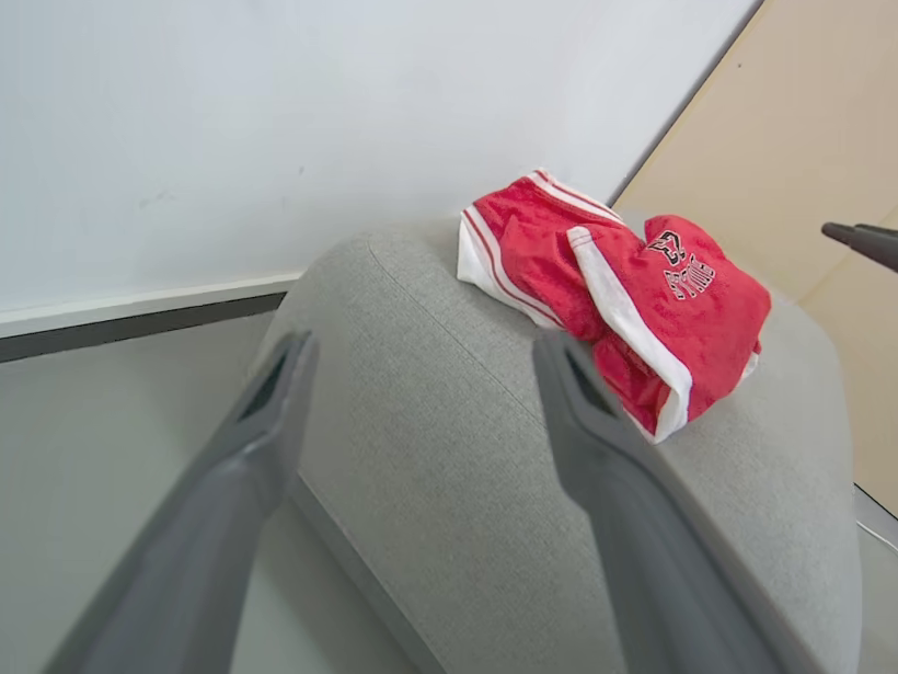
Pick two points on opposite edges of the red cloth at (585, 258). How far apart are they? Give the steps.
True size ≈ 24.9 cm
Edges: (504, 189), (735, 385)
Size in pixels = √((735 − 504)² + (385 − 189)²) = 303 px
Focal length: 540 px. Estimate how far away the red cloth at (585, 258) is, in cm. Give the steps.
Distance from the camera = focal length × true size ÷ size in pixels = 540 × 24.9 ÷ 303 = 44.4 cm
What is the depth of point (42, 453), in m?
0.53
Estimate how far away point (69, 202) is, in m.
0.52
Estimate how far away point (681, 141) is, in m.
1.48
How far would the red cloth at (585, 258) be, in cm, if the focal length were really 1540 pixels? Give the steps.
Distance from the camera = focal length × true size ÷ size in pixels = 1540 × 24.9 ÷ 303 = 126.6 cm
